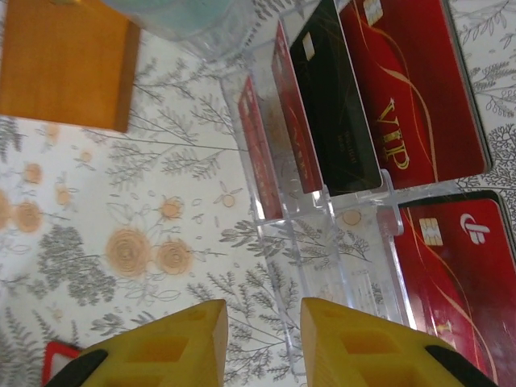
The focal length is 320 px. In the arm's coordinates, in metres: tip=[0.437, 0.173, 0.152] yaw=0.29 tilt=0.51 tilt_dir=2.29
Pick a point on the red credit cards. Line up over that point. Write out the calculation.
Red credit cards: pixel (411, 88)
Going straight down, the gripper lands at: (305, 246)
Gap right in the picture ≈ 0.050 m
Gap up in the picture ≈ 0.075 m
Picture right, in the arm's axes = (cos(yaw), sin(yaw)) = (cos(0.29), sin(0.29)) = (0.958, 0.286)
Picture up, in the arm's axes = (-sin(yaw), cos(yaw)) = (-0.286, 0.958)
Move = gap right * picture right + gap up * picture up = 0.050 * (0.958, 0.286) + 0.075 * (-0.286, 0.958) = (0.026, 0.086) m
Target = tip + move = (0.437, 0.173) + (0.026, 0.086) = (0.463, 0.259) m
Distance to move = sqrt(0.026^2 + 0.086^2) = 0.090 m
Lined up before moving (within 0.02 m)? 0.090 >= 0.02, so no
